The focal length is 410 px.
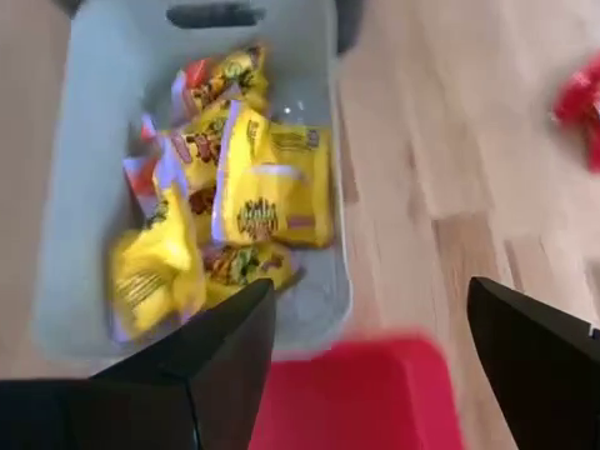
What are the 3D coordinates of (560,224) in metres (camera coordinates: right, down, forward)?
(0.172, 0.000, 0.250)

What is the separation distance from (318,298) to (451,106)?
16.5cm

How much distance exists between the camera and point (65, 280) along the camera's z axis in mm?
205

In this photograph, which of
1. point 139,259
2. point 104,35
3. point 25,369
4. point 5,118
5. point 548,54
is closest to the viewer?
point 139,259

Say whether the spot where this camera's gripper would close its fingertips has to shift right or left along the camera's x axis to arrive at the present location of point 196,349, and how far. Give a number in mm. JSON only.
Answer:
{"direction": "left", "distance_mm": 38}

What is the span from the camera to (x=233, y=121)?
0.803 feet

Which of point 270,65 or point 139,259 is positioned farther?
point 270,65

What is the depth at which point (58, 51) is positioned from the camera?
324mm

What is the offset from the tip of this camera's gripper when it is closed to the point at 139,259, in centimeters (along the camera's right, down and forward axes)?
(-10.1, -0.1, 10.4)

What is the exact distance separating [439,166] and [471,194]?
0.094 feet

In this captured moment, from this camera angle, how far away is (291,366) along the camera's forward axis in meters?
0.243

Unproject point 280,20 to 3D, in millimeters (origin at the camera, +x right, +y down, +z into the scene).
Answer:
(-11, -121, 241)

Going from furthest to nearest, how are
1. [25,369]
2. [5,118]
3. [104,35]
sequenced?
[5,118] → [25,369] → [104,35]

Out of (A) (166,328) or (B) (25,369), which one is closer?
(A) (166,328)

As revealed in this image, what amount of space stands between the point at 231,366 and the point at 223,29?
23.2 cm

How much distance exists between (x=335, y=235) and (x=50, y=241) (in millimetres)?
149

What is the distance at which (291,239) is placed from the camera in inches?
9.73

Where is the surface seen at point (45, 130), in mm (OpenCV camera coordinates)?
(-181, -68, 306)

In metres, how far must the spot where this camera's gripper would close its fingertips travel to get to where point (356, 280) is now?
0.149

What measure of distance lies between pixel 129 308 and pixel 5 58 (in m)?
0.241

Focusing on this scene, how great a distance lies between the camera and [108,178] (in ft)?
0.801

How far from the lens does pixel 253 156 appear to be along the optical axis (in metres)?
0.247

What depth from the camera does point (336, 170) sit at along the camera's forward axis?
10.02 inches

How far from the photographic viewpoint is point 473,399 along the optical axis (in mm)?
229

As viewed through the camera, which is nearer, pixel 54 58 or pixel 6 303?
pixel 6 303

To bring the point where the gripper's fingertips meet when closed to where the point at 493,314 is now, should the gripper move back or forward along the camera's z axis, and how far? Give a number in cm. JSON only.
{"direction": "back", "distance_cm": 2.1}

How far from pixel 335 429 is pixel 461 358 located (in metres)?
0.086
